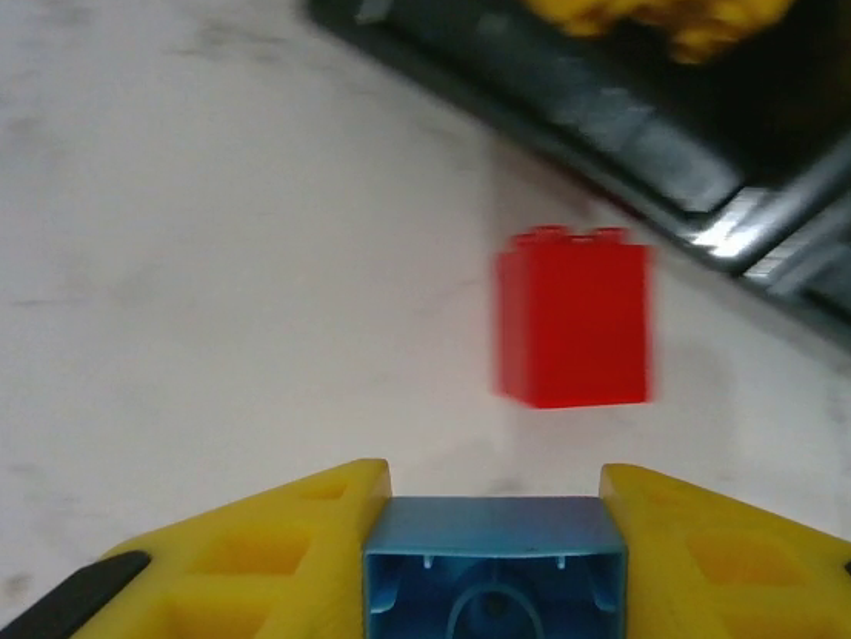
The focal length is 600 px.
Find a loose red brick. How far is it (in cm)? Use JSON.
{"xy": [573, 317], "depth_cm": 14.1}
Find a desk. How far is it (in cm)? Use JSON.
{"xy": [185, 248], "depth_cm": 14.7}
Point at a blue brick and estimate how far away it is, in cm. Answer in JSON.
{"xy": [496, 595], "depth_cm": 7.9}
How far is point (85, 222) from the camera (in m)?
0.14
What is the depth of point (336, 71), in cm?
15.7
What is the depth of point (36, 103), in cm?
13.9
